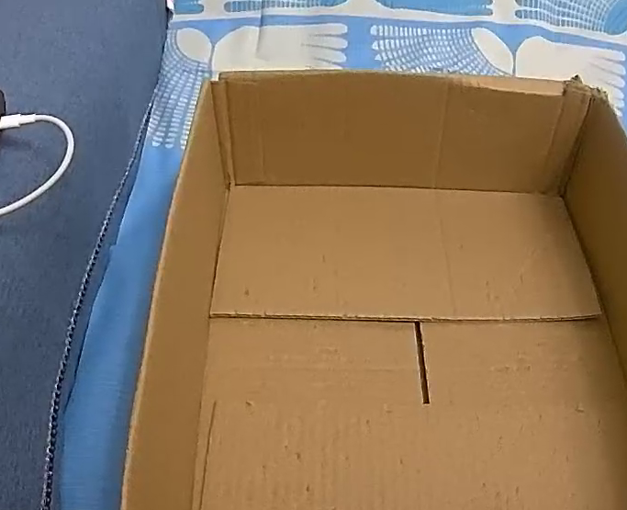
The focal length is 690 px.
### Of the surface at <304, 447> and the surface at <578, 221>, which is a longer way from the camera?
The surface at <578, 221>.

### Of the surface at <411, 56> and the surface at <401, 236>, which lies nearer to the camera?
The surface at <401, 236>.

### How far does the surface at <285, 257> lie from the point of view of this shot (m)?
0.47 metres.

### Camera-to-surface at <355, 277> range (m)?
0.46 metres.

### Give me the depth of the surface at <361, 220>. (in m)
0.50 metres.

### what's the real distance the surface at <578, 221> to the surface at <361, 220>
(in m)
0.16 metres.

